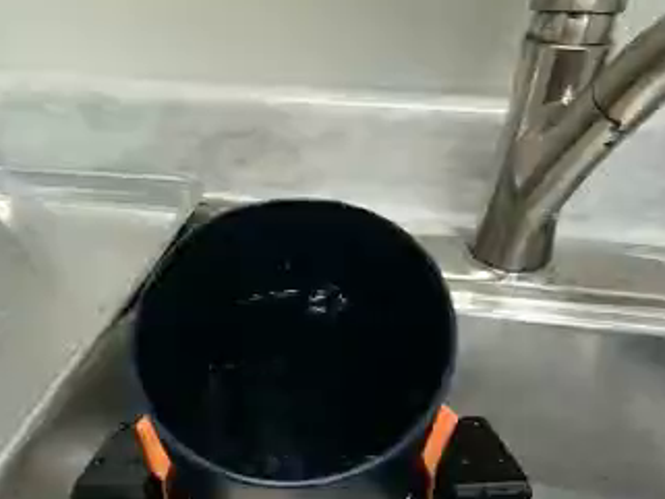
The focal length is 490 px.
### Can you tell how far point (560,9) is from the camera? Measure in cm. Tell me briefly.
Roughly 28.2 cm from the viewpoint.

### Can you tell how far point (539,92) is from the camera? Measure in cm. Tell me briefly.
Roughly 30.0 cm from the viewpoint.

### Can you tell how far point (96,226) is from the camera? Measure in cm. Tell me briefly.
Roughly 41.5 cm from the viewpoint.

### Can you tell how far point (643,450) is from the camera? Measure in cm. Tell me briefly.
Roughly 38.2 cm from the viewpoint.

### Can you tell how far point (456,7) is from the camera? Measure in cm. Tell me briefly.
Roughly 39.6 cm from the viewpoint.

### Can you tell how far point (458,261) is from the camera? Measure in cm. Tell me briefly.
Roughly 37.1 cm from the viewpoint.

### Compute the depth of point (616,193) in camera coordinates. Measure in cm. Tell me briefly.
Estimated at 42.4 cm.

